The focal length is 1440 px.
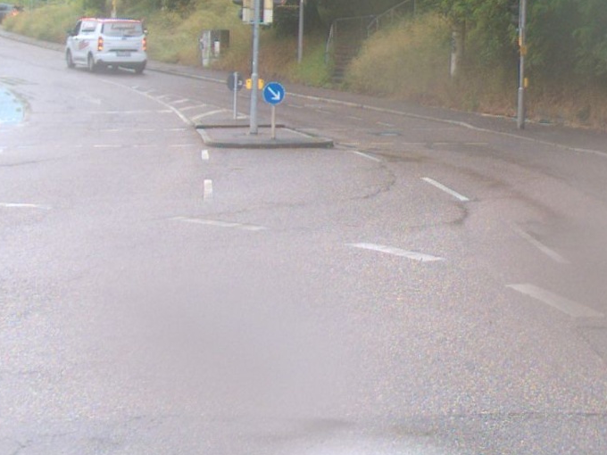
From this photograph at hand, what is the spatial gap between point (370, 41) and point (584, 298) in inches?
1581

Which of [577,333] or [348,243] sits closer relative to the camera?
[577,333]

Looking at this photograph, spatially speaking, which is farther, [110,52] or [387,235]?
[110,52]

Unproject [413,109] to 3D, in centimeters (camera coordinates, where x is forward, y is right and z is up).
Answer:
(3945, 300, 308)

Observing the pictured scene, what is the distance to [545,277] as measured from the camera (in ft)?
38.0

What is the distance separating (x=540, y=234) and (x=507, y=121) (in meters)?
20.0

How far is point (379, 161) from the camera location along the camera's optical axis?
24.5 m

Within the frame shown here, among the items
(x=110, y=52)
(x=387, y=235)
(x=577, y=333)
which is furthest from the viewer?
(x=110, y=52)

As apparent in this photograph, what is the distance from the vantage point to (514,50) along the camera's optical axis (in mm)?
36874

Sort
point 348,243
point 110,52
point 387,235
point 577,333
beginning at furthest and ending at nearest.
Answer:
point 110,52, point 387,235, point 348,243, point 577,333

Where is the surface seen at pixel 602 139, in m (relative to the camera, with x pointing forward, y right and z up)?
(29.73, 6.25, 1.72)

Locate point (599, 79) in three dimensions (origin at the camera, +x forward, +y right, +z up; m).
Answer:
(34.69, 7.21, 3.42)

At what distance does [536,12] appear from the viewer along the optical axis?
33.5 meters

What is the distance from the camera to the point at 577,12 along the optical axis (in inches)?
1366

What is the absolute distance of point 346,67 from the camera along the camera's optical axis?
47146mm

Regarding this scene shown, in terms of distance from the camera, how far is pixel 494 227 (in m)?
15.5

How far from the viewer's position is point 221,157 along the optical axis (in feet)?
83.3

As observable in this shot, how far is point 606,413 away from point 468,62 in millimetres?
35375

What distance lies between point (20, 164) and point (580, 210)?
11120 mm

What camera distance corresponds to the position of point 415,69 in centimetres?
4373

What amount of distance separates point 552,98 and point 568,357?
91.9 ft

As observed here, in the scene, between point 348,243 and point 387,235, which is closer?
point 348,243

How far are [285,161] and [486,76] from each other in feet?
54.8
